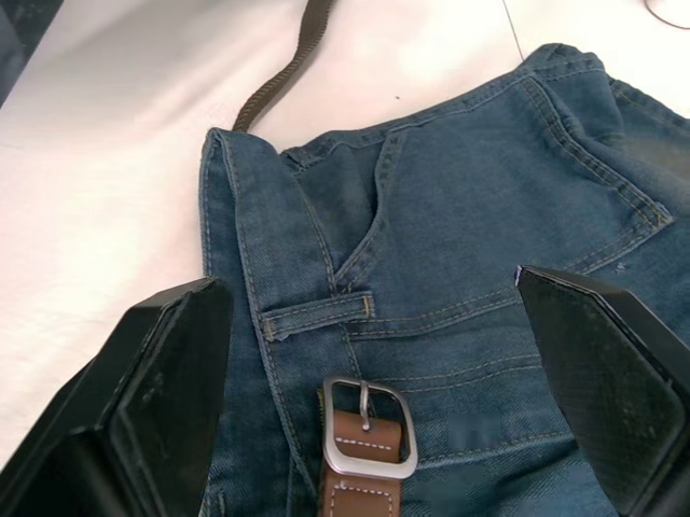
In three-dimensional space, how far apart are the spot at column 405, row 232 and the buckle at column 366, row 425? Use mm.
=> 117
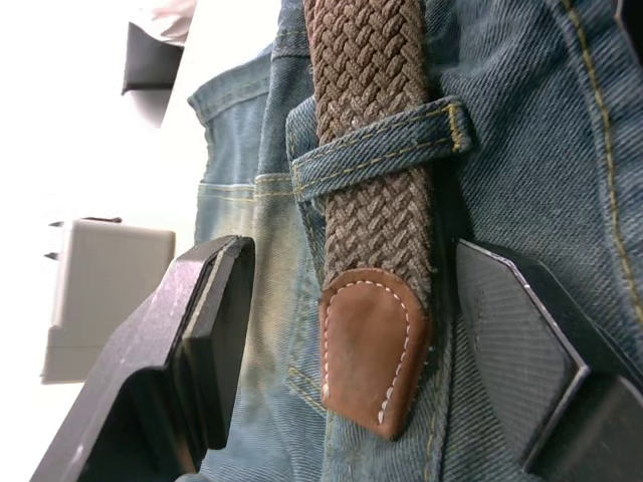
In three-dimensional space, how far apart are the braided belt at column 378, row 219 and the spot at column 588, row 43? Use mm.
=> 55
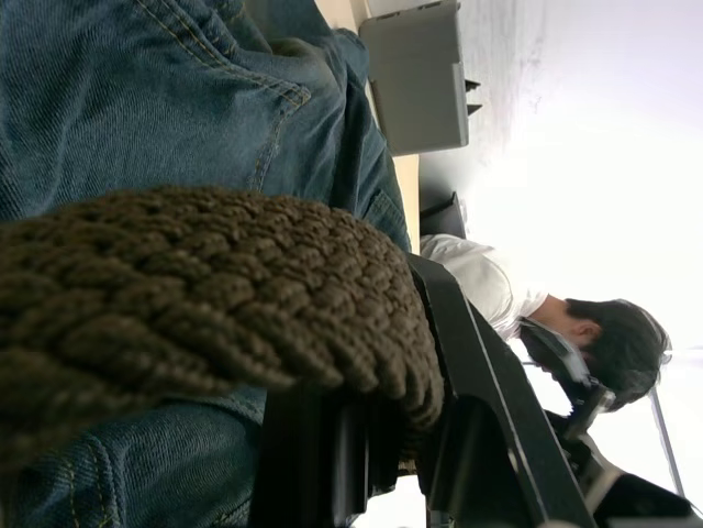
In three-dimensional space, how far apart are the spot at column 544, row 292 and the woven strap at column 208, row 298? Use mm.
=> 1041
